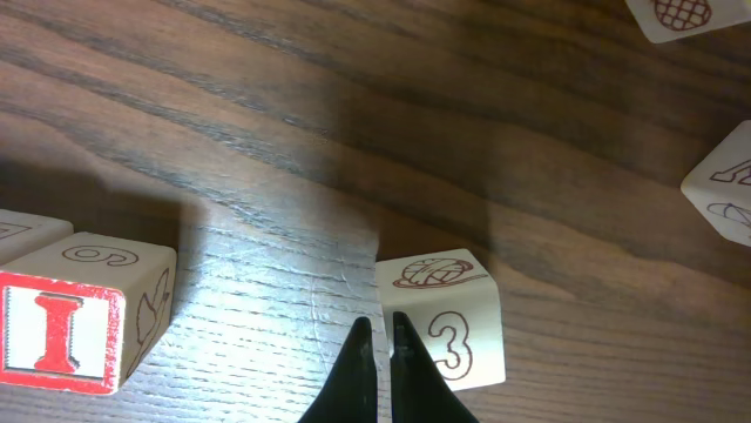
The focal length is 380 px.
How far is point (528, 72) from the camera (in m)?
0.115
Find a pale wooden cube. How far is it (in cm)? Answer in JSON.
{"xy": [87, 295], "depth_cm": 8.8}
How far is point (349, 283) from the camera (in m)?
0.125
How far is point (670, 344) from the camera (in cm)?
14.1
